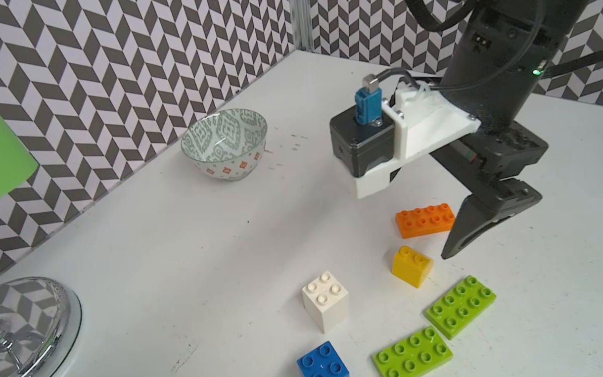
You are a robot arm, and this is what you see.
Q: How far is pixel (106, 307) from where the picture was taken? Round it. Reply in plain English.
A: Around 0.34 meters.
Q: nearer the camera? pixel (314, 28) or pixel (181, 340)
Reply in plain English.
A: I'd say pixel (181, 340).
Q: Depth estimate for pixel (522, 293), please. Round it. Reply in plain English.
A: It's 0.31 meters away.
Q: I want to know how far pixel (516, 329) is from the camera. Round it. Reply in plain English.
A: 0.29 meters.
Q: What's the range from the camera to pixel (553, 292)? Round it. Reply in plain English.
A: That's 0.31 meters.
Q: Can you tell how far pixel (158, 355) is from the camera? Round it. Reply in plain English.
A: Close to 0.30 meters.
